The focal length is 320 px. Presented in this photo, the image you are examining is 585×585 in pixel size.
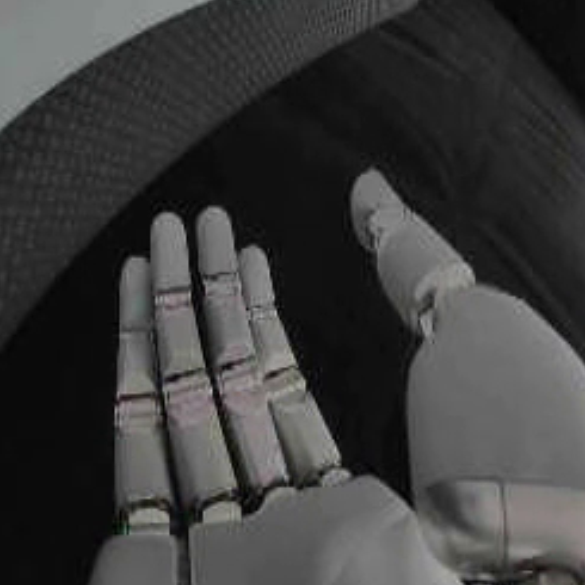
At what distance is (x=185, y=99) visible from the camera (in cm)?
23.1

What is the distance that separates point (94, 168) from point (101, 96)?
4.2 cm

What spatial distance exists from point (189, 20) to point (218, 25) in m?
0.031

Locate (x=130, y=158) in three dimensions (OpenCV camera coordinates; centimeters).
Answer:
(-12.0, -7.6, 21.6)

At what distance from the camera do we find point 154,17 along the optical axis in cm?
15.4

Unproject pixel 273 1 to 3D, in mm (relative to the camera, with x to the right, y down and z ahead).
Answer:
(-24, -198, 235)

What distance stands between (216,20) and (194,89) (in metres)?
0.048

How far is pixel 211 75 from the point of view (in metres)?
0.239

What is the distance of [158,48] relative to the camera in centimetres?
17.5

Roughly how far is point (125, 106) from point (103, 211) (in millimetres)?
69

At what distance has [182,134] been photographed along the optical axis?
257 mm

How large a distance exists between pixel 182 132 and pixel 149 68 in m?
0.077

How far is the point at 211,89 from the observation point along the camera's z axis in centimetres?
25.1

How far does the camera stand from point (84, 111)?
0.510ft

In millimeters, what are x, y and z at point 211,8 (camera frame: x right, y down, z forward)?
(-61, -153, 187)

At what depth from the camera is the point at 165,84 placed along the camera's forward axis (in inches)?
7.96

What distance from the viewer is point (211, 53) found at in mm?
220
